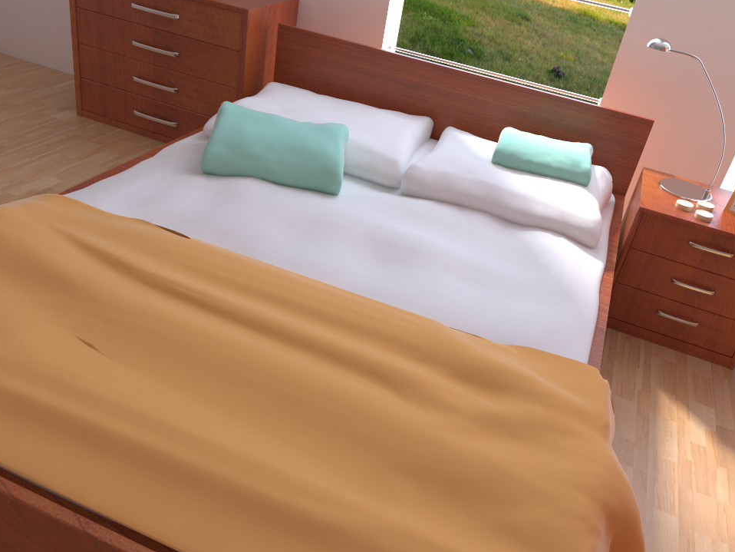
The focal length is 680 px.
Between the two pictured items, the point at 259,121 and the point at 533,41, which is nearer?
the point at 259,121

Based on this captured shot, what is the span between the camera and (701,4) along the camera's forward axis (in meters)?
2.30

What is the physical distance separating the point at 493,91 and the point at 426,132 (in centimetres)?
28

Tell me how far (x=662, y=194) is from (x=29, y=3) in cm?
303

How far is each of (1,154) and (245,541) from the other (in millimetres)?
2147

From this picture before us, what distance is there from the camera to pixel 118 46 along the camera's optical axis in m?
2.75

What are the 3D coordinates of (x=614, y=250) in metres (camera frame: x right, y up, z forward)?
(0.74, 0.08, 2.04)

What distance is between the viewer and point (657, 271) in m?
2.06

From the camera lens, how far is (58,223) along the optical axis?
1.58 m

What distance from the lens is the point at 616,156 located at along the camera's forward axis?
238cm

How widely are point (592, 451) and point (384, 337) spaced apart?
0.45m

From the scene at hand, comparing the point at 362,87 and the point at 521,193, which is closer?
the point at 521,193

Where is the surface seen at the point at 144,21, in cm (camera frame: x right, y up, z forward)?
(-87, 99, 265)

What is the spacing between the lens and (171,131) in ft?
9.33

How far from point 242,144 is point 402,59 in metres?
0.85

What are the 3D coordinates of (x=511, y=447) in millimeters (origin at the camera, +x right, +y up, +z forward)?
(249, -296, 1180)

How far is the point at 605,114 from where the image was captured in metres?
2.33

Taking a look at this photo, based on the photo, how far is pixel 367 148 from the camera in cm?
217

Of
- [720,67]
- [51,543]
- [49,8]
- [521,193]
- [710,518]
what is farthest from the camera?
[49,8]

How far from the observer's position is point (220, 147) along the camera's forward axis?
193cm

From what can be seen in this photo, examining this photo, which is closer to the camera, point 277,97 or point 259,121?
point 259,121

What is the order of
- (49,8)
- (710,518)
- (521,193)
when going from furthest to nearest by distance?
(49,8) → (521,193) → (710,518)

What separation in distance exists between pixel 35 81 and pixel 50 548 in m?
2.82
